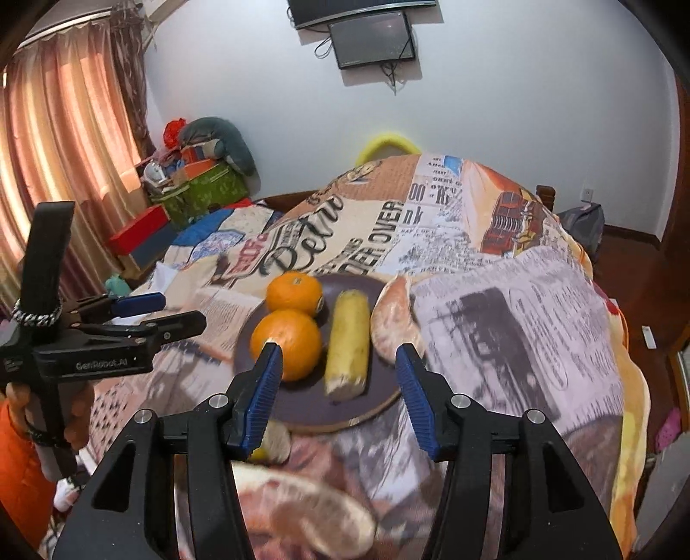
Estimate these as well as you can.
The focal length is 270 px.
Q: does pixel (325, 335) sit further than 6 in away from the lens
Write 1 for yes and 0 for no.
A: 1
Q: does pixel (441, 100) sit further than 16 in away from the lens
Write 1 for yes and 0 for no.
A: 1
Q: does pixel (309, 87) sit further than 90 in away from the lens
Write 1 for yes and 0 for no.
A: 0
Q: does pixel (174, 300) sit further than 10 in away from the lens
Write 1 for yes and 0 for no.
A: 1
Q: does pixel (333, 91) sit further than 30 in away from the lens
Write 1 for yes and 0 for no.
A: 1
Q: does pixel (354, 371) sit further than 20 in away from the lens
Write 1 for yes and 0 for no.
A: 0
